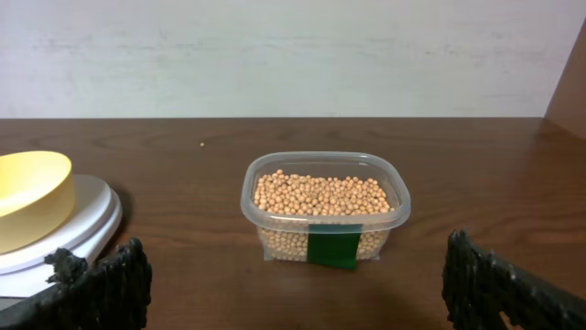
- Drag the pale yellow bowl located at (25, 223) horizontally toward the nearest side edge of the frame. Which of its sides is at the front, right or left?
- Left.
- If I flick the pale yellow bowl located at (25, 223) sideways toward whichever left-or-right border of the image is farthest, does it go left or right?
- Right.
